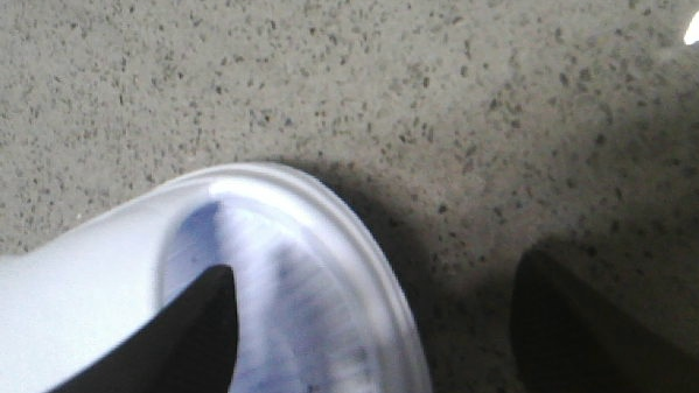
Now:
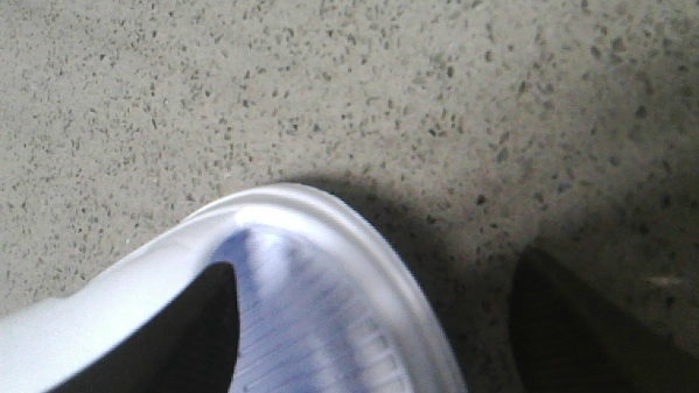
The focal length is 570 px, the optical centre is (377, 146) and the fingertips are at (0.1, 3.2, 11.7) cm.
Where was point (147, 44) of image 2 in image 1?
[123, 19]
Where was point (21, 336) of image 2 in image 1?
out of view
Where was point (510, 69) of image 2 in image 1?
[483, 86]
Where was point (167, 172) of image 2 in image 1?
[129, 150]
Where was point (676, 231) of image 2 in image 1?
[621, 255]
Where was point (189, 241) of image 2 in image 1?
[161, 207]
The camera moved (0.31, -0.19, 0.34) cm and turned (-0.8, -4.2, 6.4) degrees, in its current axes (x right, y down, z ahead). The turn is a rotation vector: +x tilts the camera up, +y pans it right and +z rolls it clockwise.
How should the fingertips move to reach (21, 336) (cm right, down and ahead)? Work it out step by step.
Same point in image 1: out of view, so can't triangulate
Depth by eye ≈ 14.5 cm
Right of the camera = (x - centre x) * depth / focal length = (21 - 377) * 14.5 / 570 = -9.1 cm
Down from the camera = (y - centre y) * depth / focal length = (336 - 146) * 14.5 / 570 = 4.8 cm
From the fingertips = (right, down, depth) - fingertips = (-9.1, 4.8, 14.5) - (0.1, 3.2, 11.7) = (-9.2, 1.6, 2.8) cm
Would the fingertips close on that exact spot? no
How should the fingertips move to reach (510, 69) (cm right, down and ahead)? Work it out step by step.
Same point in image 1: (483, 86)
Lens distortion: small
Corrected for the turn = (483, 86) rotated by (0.8, 4.2, -6.4) degrees = (519, 63)
Shift in x = 519 - 510 = 9 px, too small to triangulate
Depth by eye ≈ 14.0 cm
Right of the camera = (x - centre x) * depth / focal length = (510 - 377) * 14.0 / 570 = 3.3 cm
Down from the camera = (y - centre y) * depth / focal length = (69 - 146) * 14.0 / 570 = -1.9 cm
From the fingertips = (right, down, depth) - fingertips = (3.3, -1.9, 14.0) - (0.1, 3.2, 11.7) = (3.2, -5.1, 2.3) cm
Would the fingertips close on that exact spot? no
